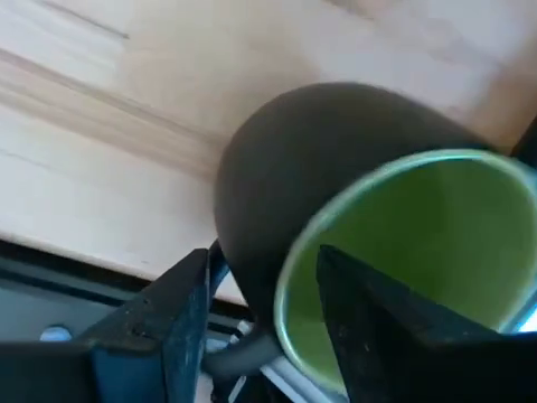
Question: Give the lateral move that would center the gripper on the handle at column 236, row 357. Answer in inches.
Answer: Left 0.3 in.

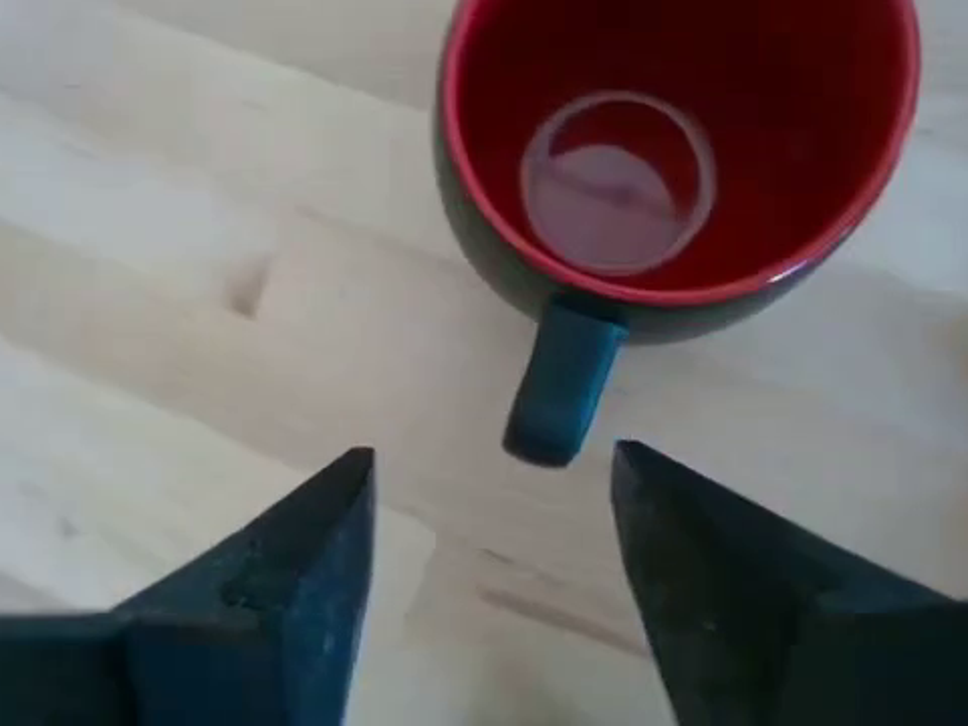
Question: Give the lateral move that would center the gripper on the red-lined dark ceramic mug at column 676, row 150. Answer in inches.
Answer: Right 2.7 in.

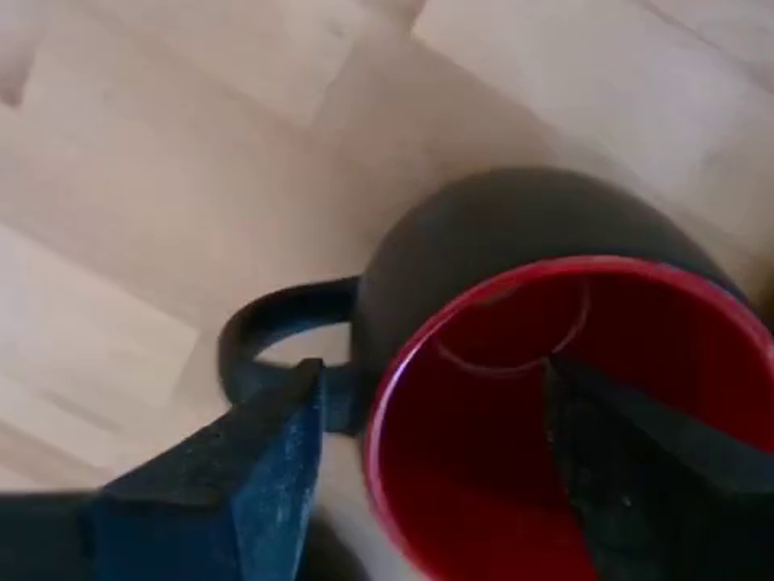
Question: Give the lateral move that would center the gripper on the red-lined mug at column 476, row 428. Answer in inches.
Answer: Right 0.7 in.

